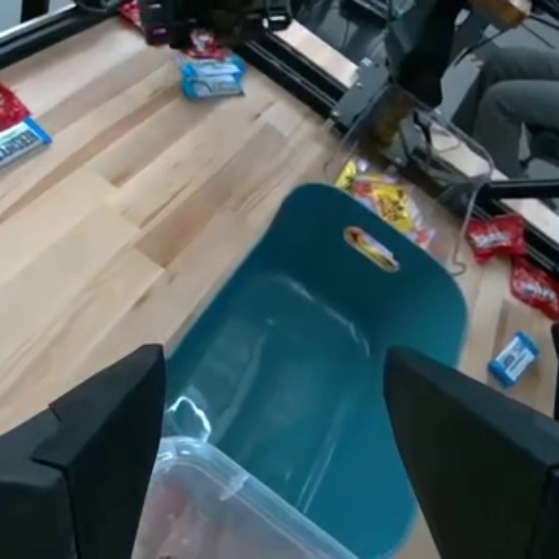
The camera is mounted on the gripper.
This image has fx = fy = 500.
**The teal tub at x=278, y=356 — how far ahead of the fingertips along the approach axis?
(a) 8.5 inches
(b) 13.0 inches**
(b)

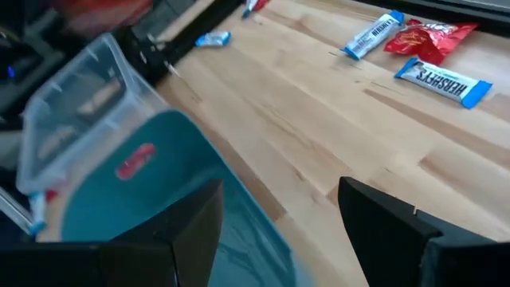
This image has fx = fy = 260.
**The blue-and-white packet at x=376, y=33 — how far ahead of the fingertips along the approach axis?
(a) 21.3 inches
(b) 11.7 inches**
(b)

